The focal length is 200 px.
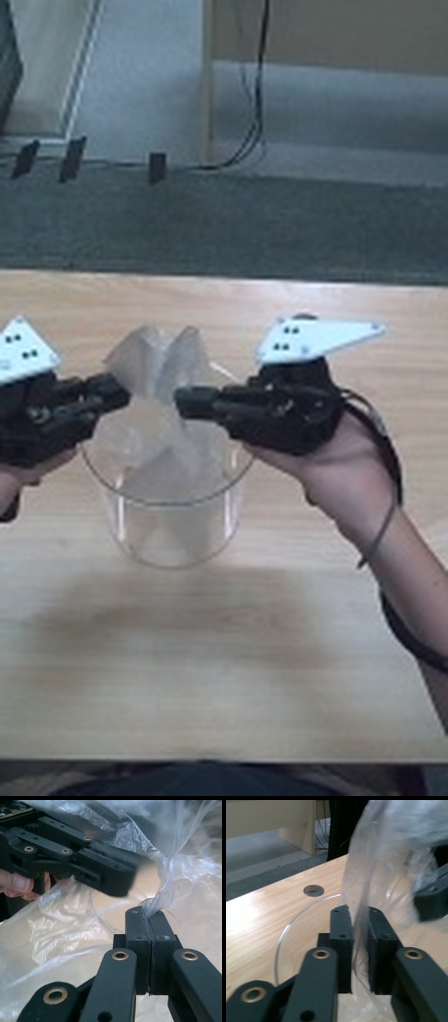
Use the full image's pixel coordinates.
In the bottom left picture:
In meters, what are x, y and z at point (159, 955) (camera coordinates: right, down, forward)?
(0.019, 0.017, 0.076)

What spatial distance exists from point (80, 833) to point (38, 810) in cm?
4.2

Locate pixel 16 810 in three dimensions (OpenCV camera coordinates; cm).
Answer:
(-7.3, -7.7, 16.0)

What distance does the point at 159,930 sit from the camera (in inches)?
3.24

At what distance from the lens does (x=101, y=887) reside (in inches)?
5.16

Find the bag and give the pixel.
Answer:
(198, 859)

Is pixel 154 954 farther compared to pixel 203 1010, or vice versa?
pixel 154 954

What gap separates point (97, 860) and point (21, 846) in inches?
2.23

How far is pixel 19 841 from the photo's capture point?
14.3 cm

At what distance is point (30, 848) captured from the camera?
14.0 centimetres

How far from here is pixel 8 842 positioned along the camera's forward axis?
13.7 centimetres

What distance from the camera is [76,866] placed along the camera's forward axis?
0.456 feet

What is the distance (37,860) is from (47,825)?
0.04 m

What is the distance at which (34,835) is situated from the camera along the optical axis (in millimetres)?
150

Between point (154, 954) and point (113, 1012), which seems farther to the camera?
point (154, 954)

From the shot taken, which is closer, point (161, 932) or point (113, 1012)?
point (113, 1012)

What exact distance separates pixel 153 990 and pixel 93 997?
0.121 feet

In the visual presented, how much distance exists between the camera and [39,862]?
14.0 centimetres
